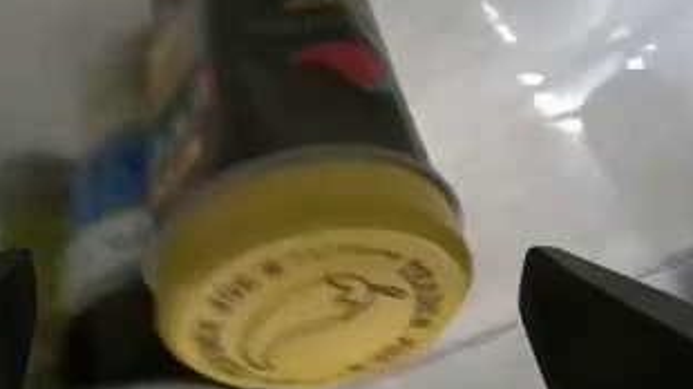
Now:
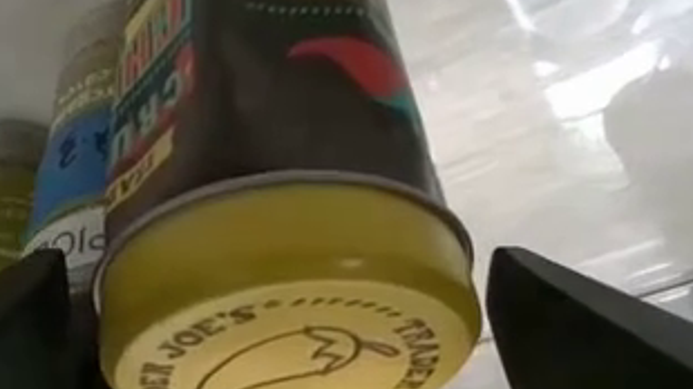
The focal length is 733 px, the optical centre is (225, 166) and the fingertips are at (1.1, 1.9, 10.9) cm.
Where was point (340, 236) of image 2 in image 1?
[343, 195]
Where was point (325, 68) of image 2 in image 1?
[322, 68]
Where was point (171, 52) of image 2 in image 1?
[191, 69]
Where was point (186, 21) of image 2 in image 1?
[202, 42]
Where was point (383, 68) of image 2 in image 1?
[371, 64]
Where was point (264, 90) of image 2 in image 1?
[274, 89]
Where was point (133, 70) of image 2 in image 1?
[160, 90]
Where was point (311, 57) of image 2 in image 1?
[311, 60]
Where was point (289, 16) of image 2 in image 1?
[287, 29]
